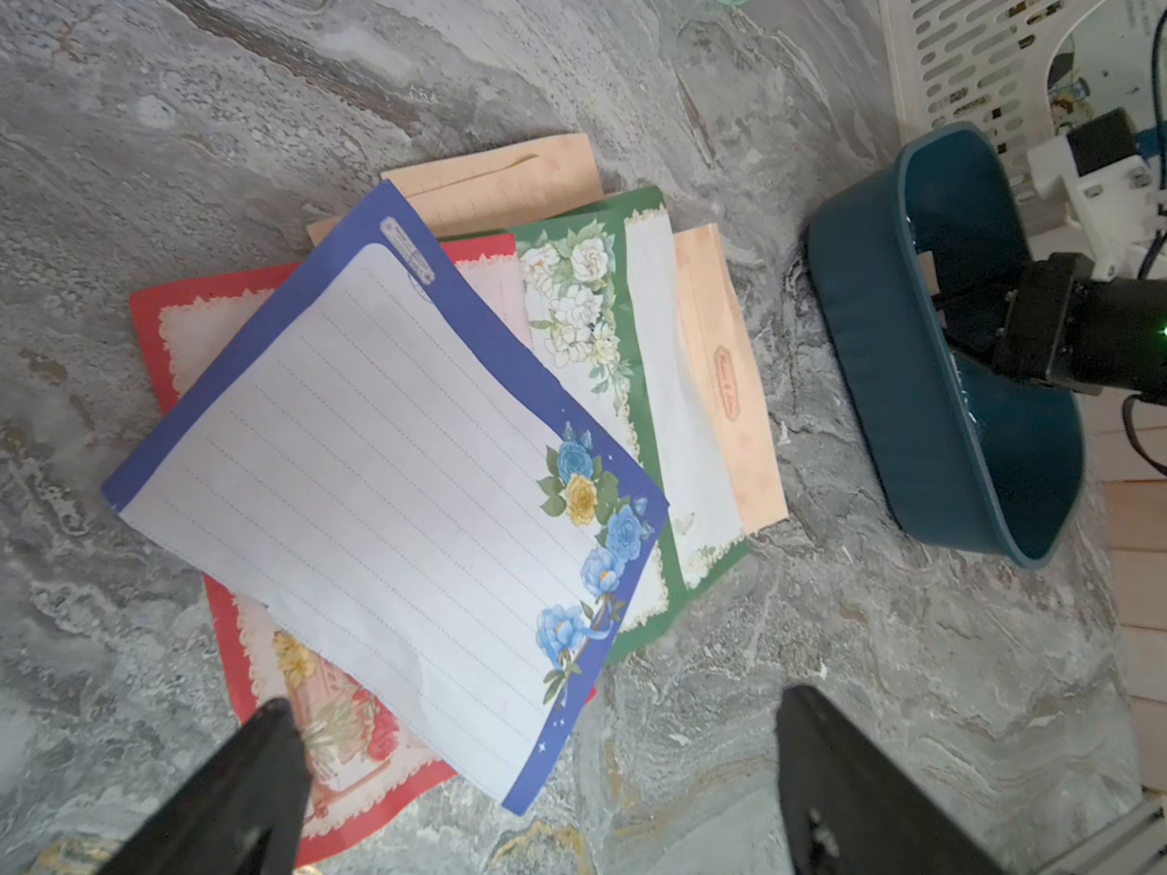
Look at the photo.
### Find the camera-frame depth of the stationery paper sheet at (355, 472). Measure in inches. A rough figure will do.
8 in.

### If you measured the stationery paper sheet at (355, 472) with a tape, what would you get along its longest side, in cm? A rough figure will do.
17 cm.

